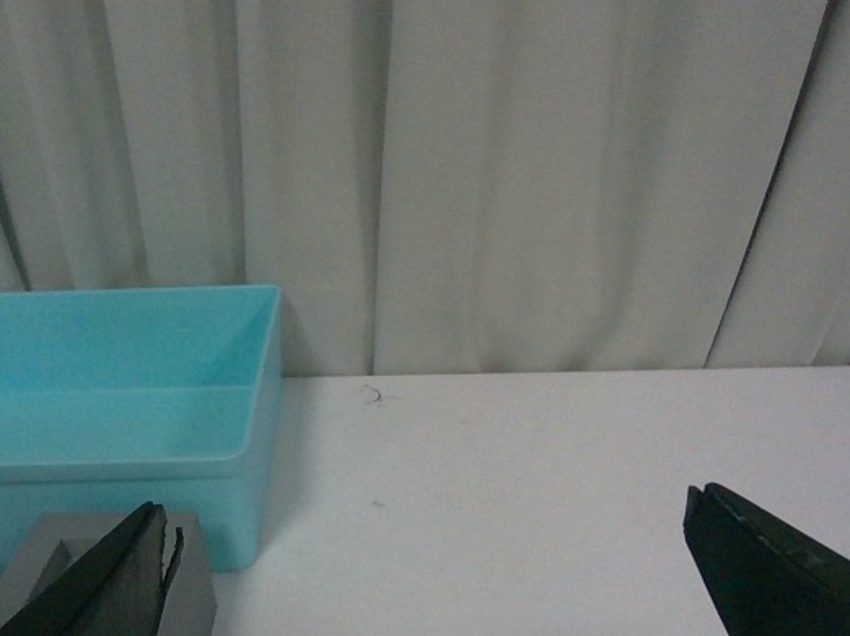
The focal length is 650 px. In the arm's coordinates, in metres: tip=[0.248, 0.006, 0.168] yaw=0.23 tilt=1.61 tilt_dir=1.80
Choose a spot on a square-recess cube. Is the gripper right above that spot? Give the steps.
Square-recess cube: pixel (178, 589)
Going straight down, the gripper lands: below the image
Offset right in the image ≈ -0.098 m
Offset up in the image ≈ 0.154 m
Image right, in the arm's axes = (cos(yaw), sin(yaw)) = (cos(0.23), sin(0.23)) = (0.974, 0.228)
Image up, in the arm's axes = (-sin(yaw), cos(yaw)) = (-0.228, 0.974)
Move = offset right * image right + offset up * image up = -0.098 * (0.974, 0.228) + 0.154 * (-0.228, 0.974) = (-0.131, 0.128) m
Goal = tip + move = (0.248, 0.006) + (-0.131, 0.128) = (0.117, 0.134) m
Distance to move = sqrt((-0.131)^2 + 0.128^2) = 0.183 m
Lined up (within 0.02 m)? 0.183 >= 0.02, so no
